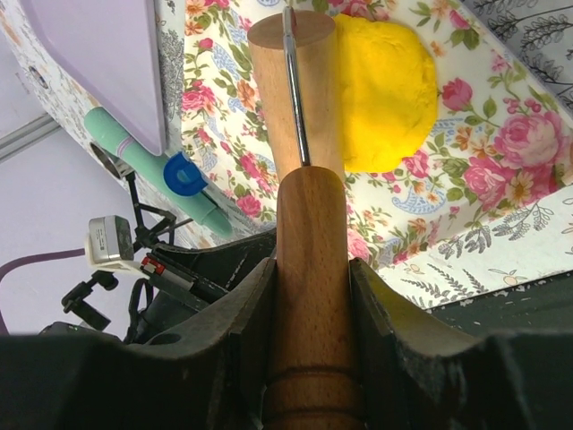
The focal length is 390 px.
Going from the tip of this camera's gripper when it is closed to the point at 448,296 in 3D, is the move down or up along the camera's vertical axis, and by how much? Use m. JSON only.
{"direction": "down", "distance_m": 0.041}

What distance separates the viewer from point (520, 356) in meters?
0.032

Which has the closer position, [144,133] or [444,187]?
[444,187]

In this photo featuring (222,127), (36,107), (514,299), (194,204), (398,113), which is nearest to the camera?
(398,113)

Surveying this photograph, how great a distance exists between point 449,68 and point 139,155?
0.416m

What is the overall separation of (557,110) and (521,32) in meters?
0.033

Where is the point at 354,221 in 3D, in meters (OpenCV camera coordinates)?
(0.053, 0.005, 0.295)

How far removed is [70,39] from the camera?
0.453 meters

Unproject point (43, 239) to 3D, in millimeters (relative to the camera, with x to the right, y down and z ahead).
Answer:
(-510, 52, 851)

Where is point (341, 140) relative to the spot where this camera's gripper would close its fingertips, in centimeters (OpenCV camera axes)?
(1.7, -5.8, 5.0)

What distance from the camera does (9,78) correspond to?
77.4 cm

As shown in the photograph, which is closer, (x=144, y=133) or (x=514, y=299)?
(x=514, y=299)

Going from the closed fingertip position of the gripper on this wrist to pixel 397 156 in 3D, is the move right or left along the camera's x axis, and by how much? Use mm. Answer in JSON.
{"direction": "right", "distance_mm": 50}

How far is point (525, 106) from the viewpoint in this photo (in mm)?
155

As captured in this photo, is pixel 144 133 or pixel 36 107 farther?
pixel 36 107

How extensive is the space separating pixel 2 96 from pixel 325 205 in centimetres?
89.6

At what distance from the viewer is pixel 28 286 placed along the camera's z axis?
0.813 metres

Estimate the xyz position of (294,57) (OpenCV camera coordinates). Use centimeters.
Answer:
(0.3, -6.3, 15.6)

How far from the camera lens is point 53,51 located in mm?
507

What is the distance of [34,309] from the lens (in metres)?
0.801

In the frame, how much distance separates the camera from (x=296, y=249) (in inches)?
5.10

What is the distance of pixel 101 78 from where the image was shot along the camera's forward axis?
18.59 inches

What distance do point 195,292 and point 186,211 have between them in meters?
0.162

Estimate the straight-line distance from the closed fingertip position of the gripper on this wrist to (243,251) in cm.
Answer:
23.2

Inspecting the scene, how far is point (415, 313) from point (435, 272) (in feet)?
0.659

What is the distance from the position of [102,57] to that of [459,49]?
39.1 cm

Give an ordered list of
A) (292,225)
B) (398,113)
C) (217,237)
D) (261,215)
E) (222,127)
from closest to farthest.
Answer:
(292,225), (398,113), (222,127), (261,215), (217,237)
